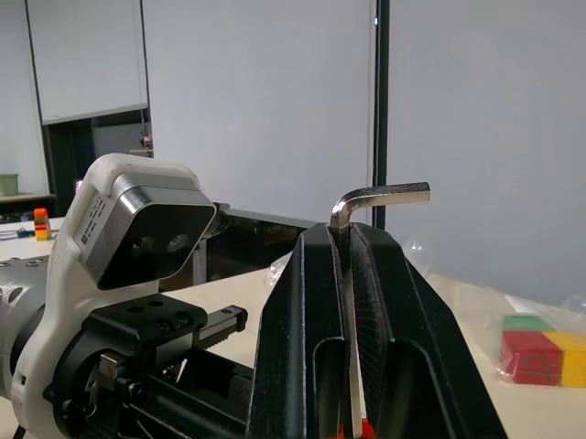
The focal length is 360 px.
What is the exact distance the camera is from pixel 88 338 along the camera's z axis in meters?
0.127

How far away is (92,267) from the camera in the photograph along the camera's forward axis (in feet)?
0.407

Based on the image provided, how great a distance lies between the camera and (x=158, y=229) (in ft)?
0.411

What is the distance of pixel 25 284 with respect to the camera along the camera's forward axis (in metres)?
0.148

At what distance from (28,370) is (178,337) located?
49 mm

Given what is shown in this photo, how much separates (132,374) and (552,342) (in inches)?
16.99

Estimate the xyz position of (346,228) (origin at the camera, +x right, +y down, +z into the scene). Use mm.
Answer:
(15, 3, 92)

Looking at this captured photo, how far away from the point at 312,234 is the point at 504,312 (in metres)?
0.485

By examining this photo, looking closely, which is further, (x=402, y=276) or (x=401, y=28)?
(x=401, y=28)

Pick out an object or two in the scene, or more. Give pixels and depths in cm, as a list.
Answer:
- loose hex key (366, 205): 9.5 cm

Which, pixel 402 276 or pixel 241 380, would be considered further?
pixel 241 380

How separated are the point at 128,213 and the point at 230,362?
7.2 cm

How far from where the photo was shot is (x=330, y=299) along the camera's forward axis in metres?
0.063

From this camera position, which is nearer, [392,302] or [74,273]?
[392,302]

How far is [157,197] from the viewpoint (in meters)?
0.119

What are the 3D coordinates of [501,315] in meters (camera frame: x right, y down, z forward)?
(0.272, 0.124, 0.459)

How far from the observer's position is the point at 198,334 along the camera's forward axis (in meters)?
0.154

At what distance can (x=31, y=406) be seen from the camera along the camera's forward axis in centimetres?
12.4
